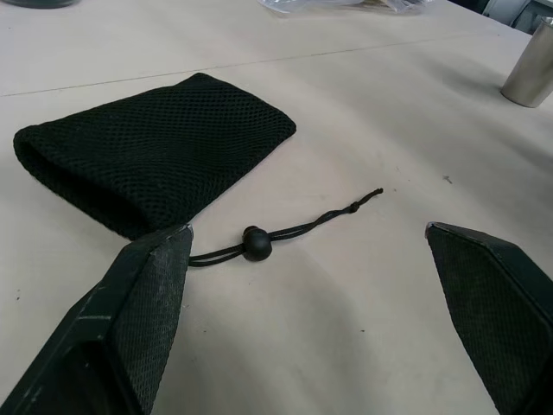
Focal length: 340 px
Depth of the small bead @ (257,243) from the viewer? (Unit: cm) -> Its depth is about 16.2 cm.
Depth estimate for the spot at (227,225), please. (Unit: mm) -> 177 mm or so.
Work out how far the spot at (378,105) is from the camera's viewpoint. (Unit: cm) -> I'd estimate 31.9 cm.
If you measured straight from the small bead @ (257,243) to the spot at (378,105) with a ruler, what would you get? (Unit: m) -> Roughly 0.221 m in a straight line.
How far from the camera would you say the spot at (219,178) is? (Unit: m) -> I'd say 0.191 m.
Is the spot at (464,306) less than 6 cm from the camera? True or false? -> False.
